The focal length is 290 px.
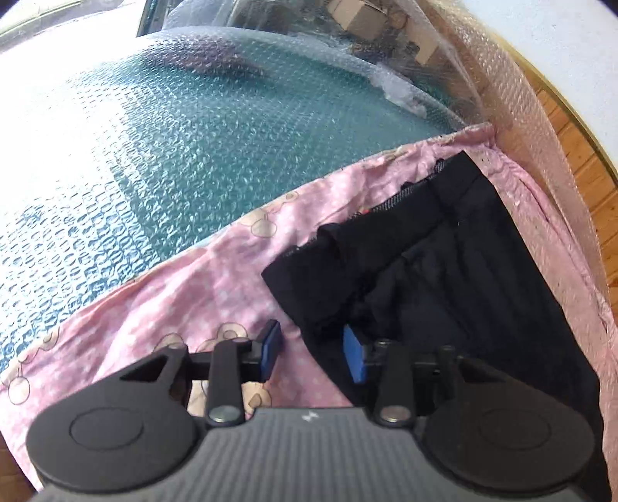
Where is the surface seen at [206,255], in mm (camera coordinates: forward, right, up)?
(159, -61, 5)

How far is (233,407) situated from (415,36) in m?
0.615

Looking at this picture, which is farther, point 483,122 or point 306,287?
point 483,122

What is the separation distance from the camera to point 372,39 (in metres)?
0.394

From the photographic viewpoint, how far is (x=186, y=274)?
0.147 meters

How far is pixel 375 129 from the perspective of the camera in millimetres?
341

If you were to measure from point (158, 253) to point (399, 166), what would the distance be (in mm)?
263

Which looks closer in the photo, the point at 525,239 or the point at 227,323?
the point at 227,323

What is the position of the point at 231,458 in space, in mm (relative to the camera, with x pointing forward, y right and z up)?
(44, -16, -37)

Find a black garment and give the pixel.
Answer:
(443, 270)

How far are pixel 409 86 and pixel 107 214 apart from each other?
19.94 inches

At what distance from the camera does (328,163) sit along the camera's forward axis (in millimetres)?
265

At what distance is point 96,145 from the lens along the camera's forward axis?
174 millimetres

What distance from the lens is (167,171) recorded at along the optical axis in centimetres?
19.1

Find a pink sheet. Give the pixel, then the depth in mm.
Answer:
[201,293], 148 mm

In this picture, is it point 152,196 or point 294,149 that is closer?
point 152,196

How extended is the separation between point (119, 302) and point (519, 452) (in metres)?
0.169

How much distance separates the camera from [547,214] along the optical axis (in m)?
0.455

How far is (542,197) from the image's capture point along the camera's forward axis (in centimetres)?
45.5
